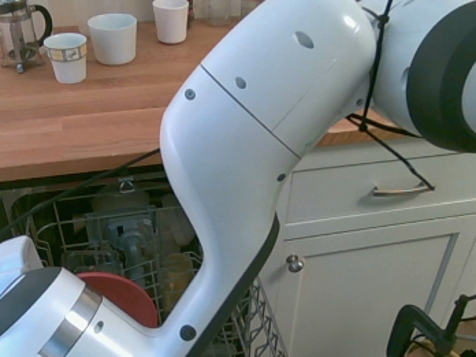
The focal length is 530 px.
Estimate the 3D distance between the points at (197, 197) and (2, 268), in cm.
30.4
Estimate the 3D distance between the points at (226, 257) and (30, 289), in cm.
17.3
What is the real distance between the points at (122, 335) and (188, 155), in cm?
19.1
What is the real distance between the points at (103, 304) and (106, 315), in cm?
1.2
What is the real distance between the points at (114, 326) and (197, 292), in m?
0.08
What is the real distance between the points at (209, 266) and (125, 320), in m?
0.12
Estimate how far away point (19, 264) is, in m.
0.57
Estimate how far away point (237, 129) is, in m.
0.35
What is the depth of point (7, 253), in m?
0.59
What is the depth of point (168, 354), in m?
0.45
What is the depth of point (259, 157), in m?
0.35
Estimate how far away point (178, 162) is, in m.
0.37
